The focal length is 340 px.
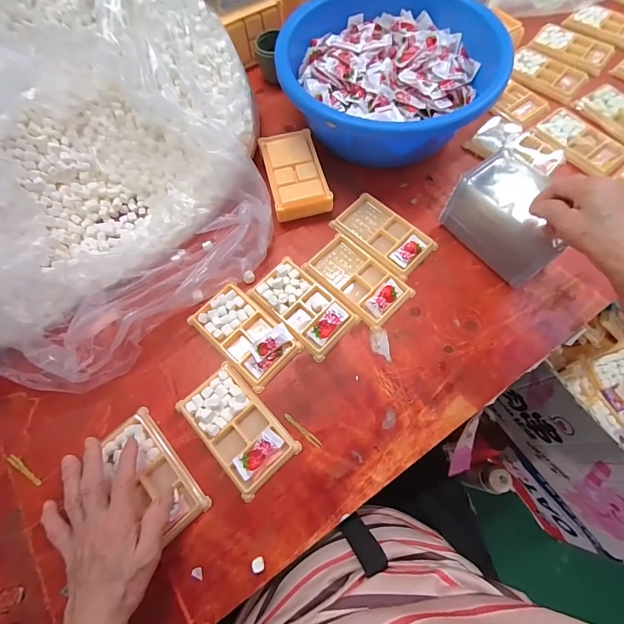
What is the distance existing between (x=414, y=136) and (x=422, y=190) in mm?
84

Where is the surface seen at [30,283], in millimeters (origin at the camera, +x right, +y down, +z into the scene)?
(-336, -34, 404)

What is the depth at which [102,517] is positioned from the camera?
1.055 ft

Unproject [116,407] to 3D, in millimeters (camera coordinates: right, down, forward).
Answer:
(-242, 118, 420)

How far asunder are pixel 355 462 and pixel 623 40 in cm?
88.8

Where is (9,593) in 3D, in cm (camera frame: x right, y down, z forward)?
(-31.2, 29.1, 35.4)

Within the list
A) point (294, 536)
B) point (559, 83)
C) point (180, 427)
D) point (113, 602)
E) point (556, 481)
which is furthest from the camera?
point (556, 481)

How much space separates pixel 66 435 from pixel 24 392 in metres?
0.081

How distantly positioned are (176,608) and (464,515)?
1.266 ft

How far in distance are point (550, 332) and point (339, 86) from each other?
1.489 ft

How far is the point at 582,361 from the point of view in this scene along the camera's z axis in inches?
23.69

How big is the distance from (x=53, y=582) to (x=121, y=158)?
0.547 meters

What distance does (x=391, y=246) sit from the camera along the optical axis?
18.81 inches

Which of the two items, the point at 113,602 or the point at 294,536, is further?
the point at 294,536

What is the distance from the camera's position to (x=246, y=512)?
0.369m

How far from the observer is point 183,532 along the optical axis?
36.5 centimetres

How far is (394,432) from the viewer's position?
0.396m

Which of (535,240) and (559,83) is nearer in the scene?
(535,240)

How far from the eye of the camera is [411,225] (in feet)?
1.598

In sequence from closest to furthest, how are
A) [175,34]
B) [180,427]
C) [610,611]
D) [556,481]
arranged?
[180,427] → [175,34] → [556,481] → [610,611]

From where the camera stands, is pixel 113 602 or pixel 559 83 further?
pixel 559 83

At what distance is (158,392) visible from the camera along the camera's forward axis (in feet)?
1.378

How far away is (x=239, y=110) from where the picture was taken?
1.518 feet
